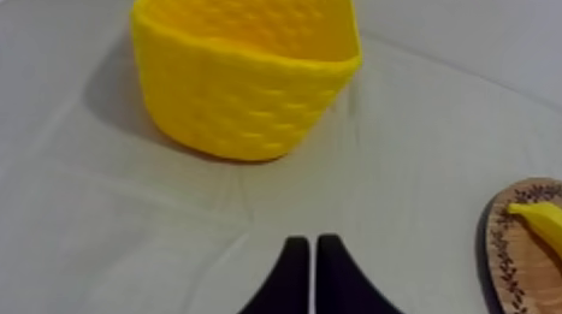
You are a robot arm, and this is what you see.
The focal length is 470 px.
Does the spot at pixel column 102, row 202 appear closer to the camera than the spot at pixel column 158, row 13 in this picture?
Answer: Yes
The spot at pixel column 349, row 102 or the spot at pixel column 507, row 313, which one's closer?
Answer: The spot at pixel column 507, row 313 is nearer the lens.
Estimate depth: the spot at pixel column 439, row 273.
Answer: 38.1 centimetres.
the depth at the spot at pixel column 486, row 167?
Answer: That's 51.6 centimetres.
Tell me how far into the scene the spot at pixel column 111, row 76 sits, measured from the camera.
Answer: That's 47.5 centimetres.
